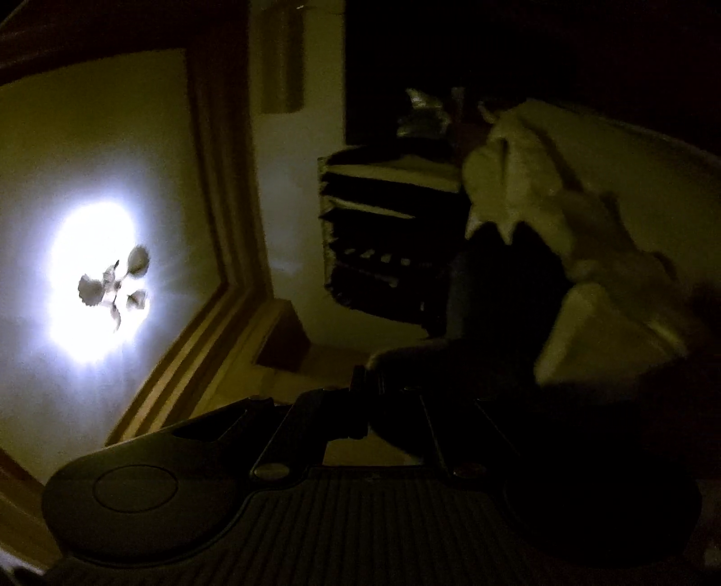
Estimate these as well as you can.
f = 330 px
What distance separates the surface at (272, 252) from the camera?
=> Approximately 291 cm
What's the distance from my viewpoint to the surface at (217, 267)?
=> Approximately 274 cm
How far from the camera would you say the surface at (190, 179) is?
=> Approximately 214 cm
Which has the larger distance to the camera, the surface at (260, 386) or the lit ceiling lamp at pixel (113, 289)?
=> The surface at (260, 386)
